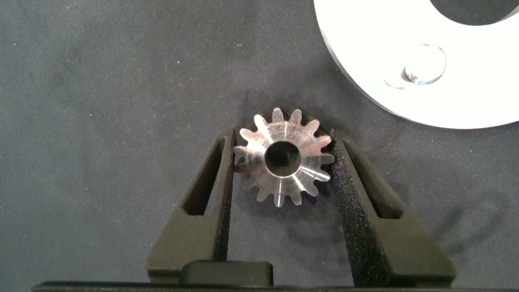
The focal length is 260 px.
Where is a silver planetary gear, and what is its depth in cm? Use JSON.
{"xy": [283, 165], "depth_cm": 11.7}
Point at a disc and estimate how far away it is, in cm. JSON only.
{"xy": [479, 89], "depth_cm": 11.6}
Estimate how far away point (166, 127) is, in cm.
13.4
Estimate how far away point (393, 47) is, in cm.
11.5
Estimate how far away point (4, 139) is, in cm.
14.1
